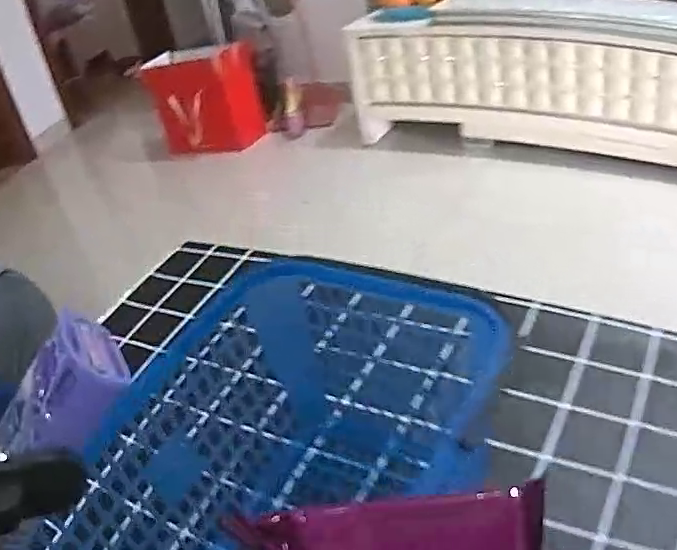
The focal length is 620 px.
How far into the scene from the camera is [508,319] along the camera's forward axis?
45.9 centimetres

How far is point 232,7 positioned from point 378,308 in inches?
76.67

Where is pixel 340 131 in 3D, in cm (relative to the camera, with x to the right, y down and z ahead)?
(0.0, -46.1, 192.8)

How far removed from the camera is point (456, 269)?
1.241m

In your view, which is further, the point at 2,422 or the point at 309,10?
the point at 309,10

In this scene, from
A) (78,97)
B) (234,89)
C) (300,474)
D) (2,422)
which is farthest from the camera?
(78,97)

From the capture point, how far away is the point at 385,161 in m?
1.692

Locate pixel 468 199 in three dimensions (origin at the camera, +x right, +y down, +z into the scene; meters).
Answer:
(0.305, -0.186, 1.441)

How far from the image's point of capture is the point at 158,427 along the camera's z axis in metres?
0.326

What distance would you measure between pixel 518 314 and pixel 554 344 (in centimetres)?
4.2

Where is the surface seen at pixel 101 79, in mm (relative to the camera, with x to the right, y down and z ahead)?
(-1540, -1329, 3670)

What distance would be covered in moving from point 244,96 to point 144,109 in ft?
3.410

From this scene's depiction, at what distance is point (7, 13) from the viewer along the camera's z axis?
236.9 centimetres

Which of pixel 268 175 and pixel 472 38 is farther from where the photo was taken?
pixel 268 175

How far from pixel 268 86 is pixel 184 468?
1857 millimetres

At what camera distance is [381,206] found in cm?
150.1

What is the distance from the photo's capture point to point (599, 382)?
1.283 ft

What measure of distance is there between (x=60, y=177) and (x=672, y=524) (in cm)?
252.8

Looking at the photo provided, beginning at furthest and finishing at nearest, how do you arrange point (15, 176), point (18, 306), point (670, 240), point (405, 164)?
point (15, 176) > point (405, 164) > point (670, 240) > point (18, 306)

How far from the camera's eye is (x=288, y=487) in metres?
0.383

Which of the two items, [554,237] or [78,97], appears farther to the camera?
[78,97]

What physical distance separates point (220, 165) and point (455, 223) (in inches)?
34.92

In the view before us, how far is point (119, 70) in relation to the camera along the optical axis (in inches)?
144.15
